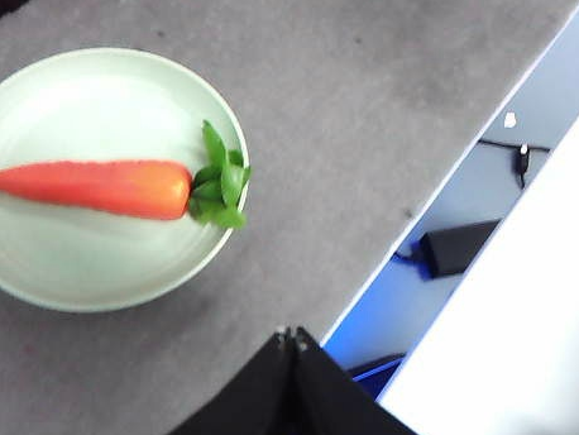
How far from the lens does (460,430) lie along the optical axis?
0.366 metres

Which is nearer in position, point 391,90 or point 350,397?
point 350,397

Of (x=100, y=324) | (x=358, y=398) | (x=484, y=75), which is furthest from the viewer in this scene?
(x=484, y=75)

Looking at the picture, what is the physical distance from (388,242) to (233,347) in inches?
5.35

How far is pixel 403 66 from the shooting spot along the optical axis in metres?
0.487

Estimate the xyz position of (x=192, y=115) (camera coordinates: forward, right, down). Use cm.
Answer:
(43.3, -7.3, -7.6)

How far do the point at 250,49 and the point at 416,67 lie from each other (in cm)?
14.0

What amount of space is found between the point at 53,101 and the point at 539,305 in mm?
379

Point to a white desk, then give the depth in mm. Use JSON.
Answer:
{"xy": [560, 343], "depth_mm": 398}

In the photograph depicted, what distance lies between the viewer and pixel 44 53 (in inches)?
18.03

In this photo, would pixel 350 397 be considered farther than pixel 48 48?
No

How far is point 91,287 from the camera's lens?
1.248 feet

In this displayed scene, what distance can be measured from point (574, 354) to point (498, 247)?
0.089 meters

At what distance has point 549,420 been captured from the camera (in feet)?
1.237

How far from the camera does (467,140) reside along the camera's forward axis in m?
0.462

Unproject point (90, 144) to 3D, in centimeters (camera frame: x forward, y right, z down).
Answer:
(42.2, -14.5, -5.3)

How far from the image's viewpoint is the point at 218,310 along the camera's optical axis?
0.390 m

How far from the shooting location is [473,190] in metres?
1.240
